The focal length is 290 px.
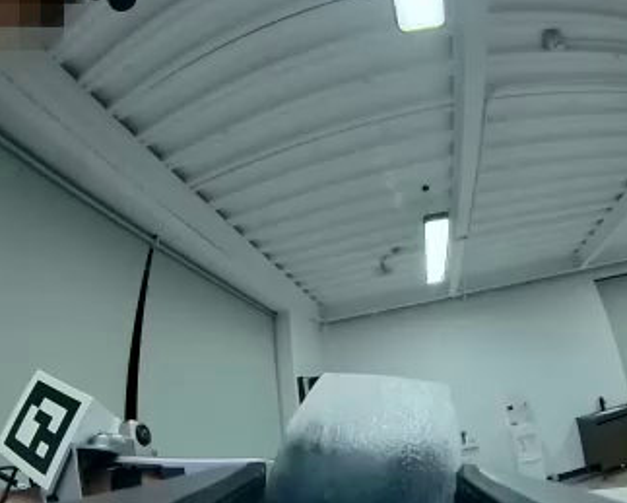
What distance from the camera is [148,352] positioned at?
1794 millimetres

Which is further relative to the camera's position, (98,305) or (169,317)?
(169,317)

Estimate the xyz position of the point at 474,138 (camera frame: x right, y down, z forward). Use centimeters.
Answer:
(95.4, -74.0, 166.0)

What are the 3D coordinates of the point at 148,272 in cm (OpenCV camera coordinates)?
(-117.7, 11.0, 203.3)

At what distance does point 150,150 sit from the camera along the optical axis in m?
1.903

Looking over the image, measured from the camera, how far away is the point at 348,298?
4.235 m

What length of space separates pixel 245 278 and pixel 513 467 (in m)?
3.926

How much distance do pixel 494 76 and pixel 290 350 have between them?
315.1 centimetres

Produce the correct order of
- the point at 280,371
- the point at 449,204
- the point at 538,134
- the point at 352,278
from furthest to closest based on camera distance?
1. the point at 352,278
2. the point at 280,371
3. the point at 449,204
4. the point at 538,134

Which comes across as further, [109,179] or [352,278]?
[352,278]

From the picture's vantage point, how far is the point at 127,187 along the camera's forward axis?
1.753 meters

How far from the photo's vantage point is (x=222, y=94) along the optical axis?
1645mm

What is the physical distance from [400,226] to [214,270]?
70.31 inches

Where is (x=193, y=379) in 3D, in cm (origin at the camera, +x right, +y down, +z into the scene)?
(-94.6, 92.5, 205.7)

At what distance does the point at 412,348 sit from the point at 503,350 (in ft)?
4.241

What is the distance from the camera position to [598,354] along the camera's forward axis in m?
2.699

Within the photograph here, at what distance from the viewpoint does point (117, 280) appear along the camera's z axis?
179.4 centimetres

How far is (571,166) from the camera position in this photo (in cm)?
200.8

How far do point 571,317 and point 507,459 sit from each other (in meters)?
2.220

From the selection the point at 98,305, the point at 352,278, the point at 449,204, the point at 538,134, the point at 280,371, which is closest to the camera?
the point at 98,305

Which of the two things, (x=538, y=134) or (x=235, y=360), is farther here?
(x=235, y=360)

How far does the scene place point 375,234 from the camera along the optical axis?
291.3 cm

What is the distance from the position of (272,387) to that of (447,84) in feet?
10.248
